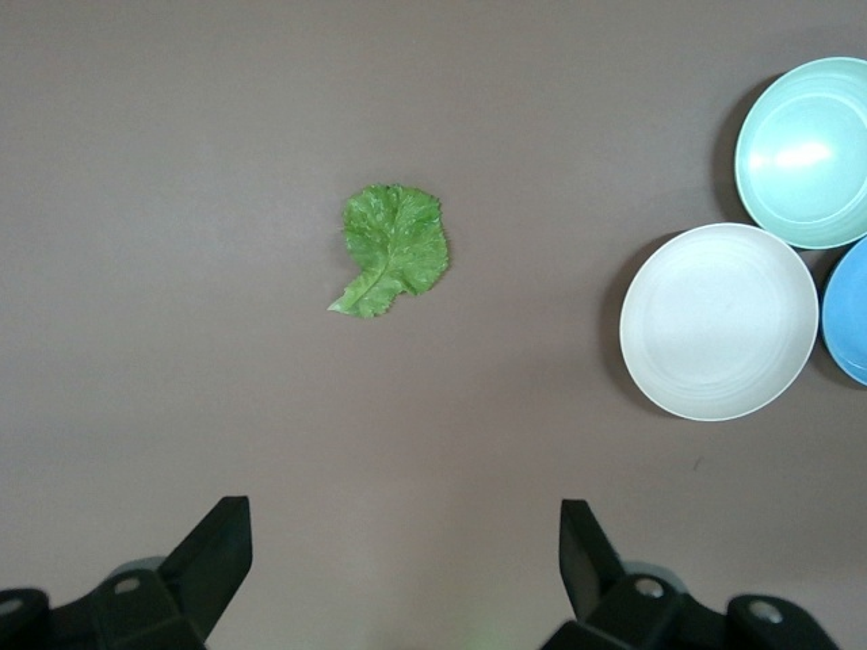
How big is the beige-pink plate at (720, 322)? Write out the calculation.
Real size ≈ 22.5 cm
Edge pixels: (619, 322), (817, 322)
Size in the image = 817 - 619 = 198 px
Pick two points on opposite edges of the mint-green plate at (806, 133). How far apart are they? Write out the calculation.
Real size ≈ 19.1 cm
Edge pixels: (800, 67), (800, 247)
Size in the image = 247 - 67 = 180 px
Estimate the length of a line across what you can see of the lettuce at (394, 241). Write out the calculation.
Real size ≈ 14.4 cm
Edge pixels: (384, 312), (403, 186)
Size in the image = √((403 - 384)² + (312 - 186)²) = 127 px
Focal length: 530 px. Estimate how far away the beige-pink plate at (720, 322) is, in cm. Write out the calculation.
Distance from the camera = focal length · real size / size in the image = 530 · 22.5 / 198 = 60.2 cm
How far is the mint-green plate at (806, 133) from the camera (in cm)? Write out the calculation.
Distance from the camera = focal length · real size / size in the image = 530 · 19.1 / 180 = 56.2 cm
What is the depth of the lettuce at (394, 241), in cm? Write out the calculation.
Distance from the camera = focal length · real size / size in the image = 530 · 14.4 / 127 = 60.1 cm
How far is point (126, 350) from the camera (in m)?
0.620
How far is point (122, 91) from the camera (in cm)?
57.4
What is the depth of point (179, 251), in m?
0.602
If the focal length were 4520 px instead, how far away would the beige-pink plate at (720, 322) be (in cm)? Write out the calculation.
Distance from the camera = focal length · real size / size in the image = 4520 · 22.5 / 198 = 513.6 cm
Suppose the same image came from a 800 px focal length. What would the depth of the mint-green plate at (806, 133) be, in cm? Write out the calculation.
Distance from the camera = focal length · real size / size in the image = 800 · 19.1 / 180 = 84.9 cm
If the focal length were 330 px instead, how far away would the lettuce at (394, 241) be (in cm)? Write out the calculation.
Distance from the camera = focal length · real size / size in the image = 330 · 14.4 / 127 = 37.4 cm
